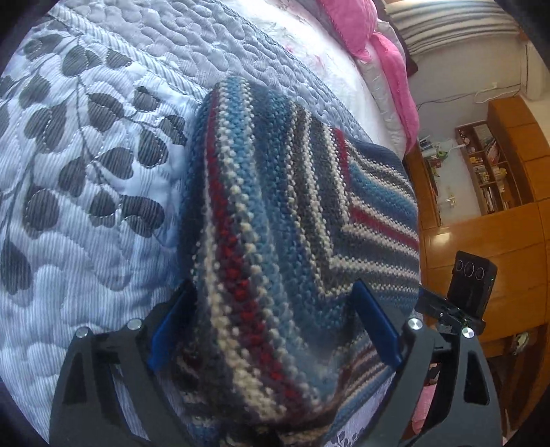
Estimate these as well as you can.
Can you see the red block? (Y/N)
N
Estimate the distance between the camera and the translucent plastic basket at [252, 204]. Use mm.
Not in frame
